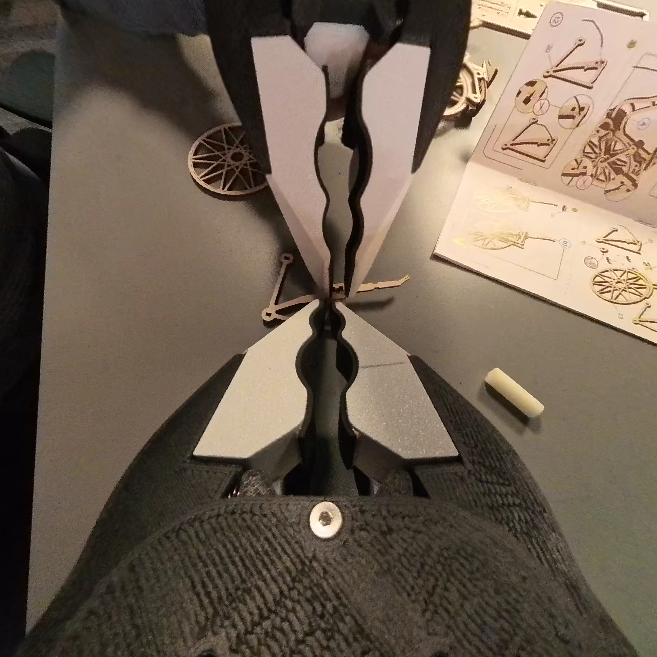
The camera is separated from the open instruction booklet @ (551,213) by 18.8cm.
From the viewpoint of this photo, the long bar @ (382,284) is 16.2cm away.
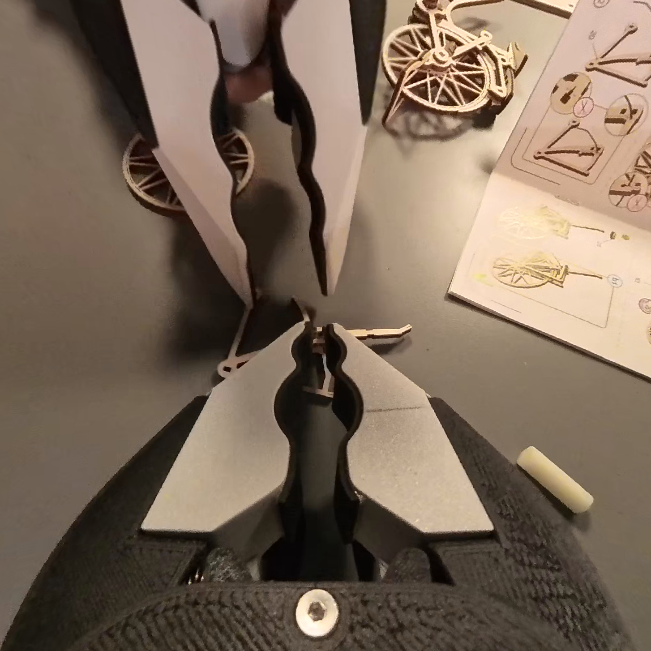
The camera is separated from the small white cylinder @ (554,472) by 13.7cm.
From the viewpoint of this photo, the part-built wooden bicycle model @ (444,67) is 22.4cm away.
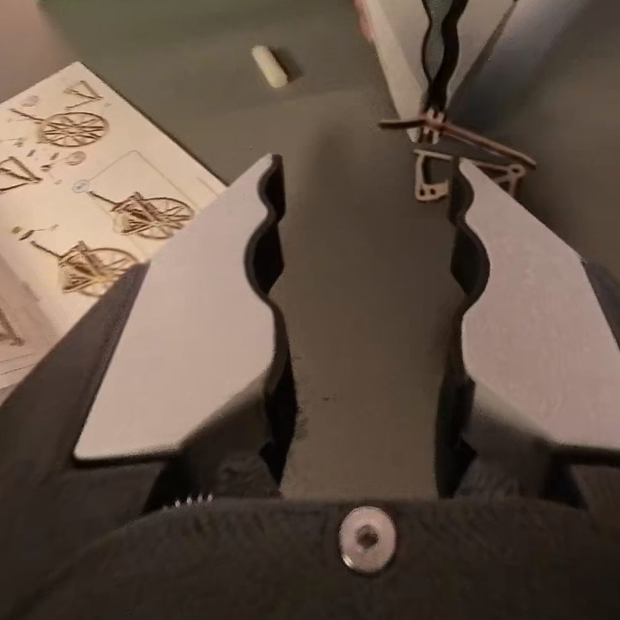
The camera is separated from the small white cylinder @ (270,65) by 23.8cm.
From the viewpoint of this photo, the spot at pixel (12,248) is 23.1cm away.
